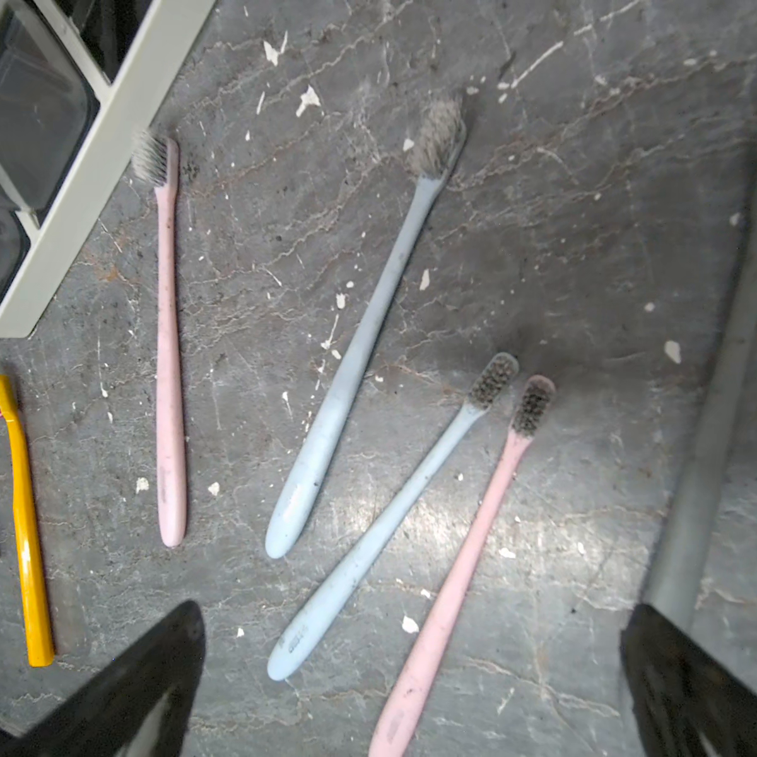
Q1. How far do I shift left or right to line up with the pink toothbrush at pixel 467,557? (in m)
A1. 0.016m right.

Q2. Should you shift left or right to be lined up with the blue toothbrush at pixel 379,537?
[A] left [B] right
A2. [A] left

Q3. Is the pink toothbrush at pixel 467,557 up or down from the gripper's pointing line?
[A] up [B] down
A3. [B] down

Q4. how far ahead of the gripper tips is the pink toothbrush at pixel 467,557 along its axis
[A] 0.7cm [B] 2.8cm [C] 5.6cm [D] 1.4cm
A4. [C] 5.6cm

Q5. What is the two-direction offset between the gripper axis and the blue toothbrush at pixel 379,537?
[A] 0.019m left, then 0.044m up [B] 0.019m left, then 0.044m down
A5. [B] 0.019m left, then 0.044m down

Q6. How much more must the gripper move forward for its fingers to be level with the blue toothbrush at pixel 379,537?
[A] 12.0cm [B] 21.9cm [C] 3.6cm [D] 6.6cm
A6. [D] 6.6cm

